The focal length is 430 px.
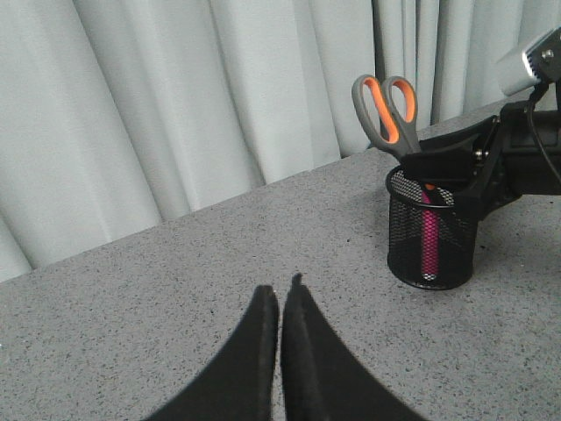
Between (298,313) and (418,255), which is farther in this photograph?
(418,255)

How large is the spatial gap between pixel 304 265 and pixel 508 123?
0.783ft

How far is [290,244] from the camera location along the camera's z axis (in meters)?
0.497

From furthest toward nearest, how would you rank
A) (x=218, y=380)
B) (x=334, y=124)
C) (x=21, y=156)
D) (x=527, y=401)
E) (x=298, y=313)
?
(x=334, y=124) → (x=21, y=156) → (x=527, y=401) → (x=298, y=313) → (x=218, y=380)

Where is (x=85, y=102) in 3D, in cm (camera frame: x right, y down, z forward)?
(-20.2, -9.4, 45.0)

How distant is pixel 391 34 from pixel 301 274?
39.0 cm

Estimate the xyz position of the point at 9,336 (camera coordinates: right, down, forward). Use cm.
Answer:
(-26.4, 13.9, 42.3)

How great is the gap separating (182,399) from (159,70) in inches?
18.16

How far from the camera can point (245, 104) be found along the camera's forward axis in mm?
574

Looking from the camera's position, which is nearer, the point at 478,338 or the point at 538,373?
the point at 538,373

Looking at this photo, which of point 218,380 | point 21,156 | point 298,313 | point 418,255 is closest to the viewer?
point 218,380

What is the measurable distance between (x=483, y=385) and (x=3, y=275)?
0.502 metres

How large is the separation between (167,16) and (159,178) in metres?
0.202

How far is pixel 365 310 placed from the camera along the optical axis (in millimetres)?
399

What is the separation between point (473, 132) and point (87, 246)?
456 millimetres

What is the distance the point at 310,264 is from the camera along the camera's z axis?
464 mm

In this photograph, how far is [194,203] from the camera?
58.2 centimetres

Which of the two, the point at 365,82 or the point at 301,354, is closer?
the point at 301,354

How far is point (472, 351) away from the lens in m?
0.351

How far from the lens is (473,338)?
360mm

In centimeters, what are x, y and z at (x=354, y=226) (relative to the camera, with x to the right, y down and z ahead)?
(8.7, 4.0, 51.2)

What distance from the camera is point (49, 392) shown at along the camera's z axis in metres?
0.364

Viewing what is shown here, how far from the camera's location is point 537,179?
0.305 metres
